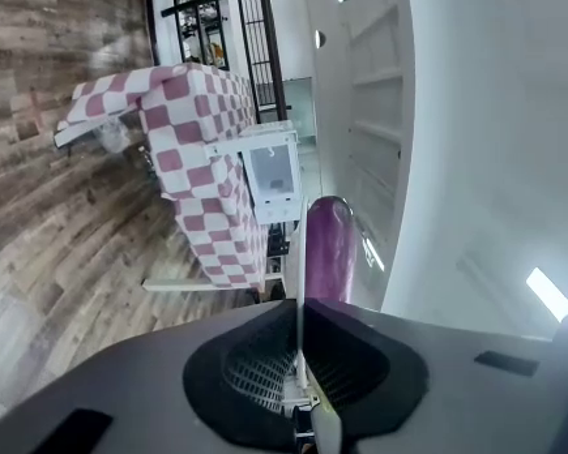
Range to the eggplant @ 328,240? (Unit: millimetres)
151 mm
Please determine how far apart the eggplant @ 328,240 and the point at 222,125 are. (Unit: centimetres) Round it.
72 cm
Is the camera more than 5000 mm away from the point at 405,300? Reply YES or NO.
NO
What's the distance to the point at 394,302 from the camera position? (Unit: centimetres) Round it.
322 cm
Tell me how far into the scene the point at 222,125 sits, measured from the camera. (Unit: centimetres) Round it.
68 cm
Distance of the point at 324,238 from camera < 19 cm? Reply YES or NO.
YES
